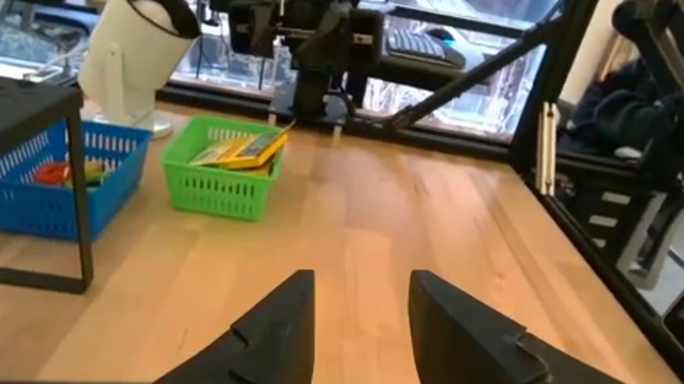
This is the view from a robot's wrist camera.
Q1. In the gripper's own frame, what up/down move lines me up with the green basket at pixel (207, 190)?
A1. 3.3 inches down

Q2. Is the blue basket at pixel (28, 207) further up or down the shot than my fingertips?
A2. up

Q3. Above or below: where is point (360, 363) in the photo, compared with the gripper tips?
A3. below

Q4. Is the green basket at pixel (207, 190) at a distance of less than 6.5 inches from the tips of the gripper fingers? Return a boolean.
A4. false

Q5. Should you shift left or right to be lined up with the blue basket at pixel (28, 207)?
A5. left

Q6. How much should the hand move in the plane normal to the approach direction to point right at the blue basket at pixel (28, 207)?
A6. 9.7 inches left, 2.9 inches down

